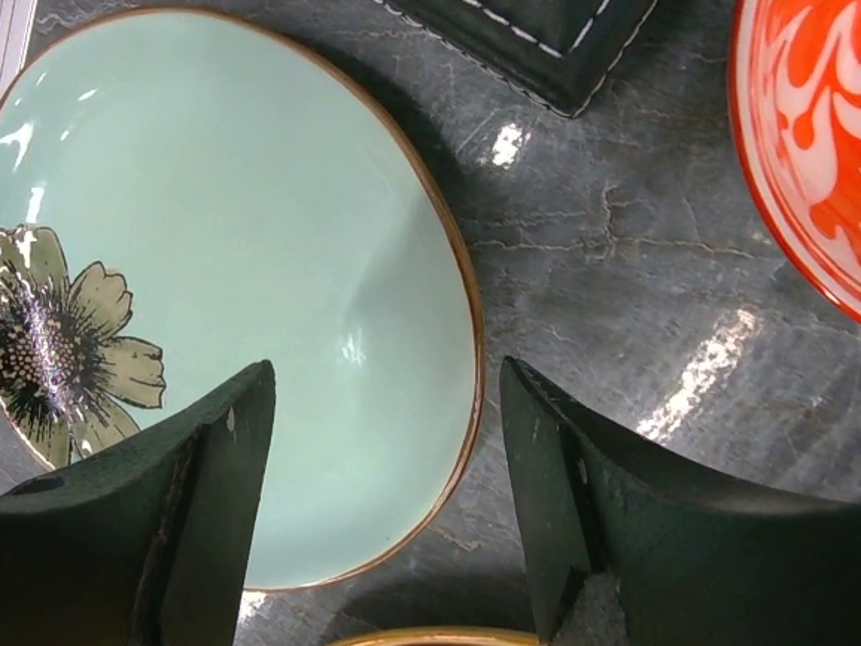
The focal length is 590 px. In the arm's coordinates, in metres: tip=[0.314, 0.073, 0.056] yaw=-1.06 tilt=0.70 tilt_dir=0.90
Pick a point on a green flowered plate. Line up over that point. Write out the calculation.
Green flowered plate: pixel (194, 207)
Spot straight below the gripper: (414, 345)
Offset right in the picture ≈ -0.078 m
Offset up in the picture ≈ 0.038 m
Picture right, in the arm's axes = (cos(yaw), sin(yaw)) = (cos(-1.06), sin(-1.06)) = (0.489, -0.872)
Picture up, in the arm's axes = (-sin(yaw), cos(yaw)) = (0.872, 0.489)
Move = offset right × picture right + offset up × picture up = -0.078 × (0.489, -0.872) + 0.038 × (0.872, 0.489) = (-0.005, 0.087) m
Target = tip + move = (0.314, 0.073) + (-0.005, 0.087) = (0.309, 0.160) m
Length of the move = √((-0.005)² + 0.087²) = 0.087 m
Lined up already (within 0.02 m)? 0.087 ≥ 0.02, so no
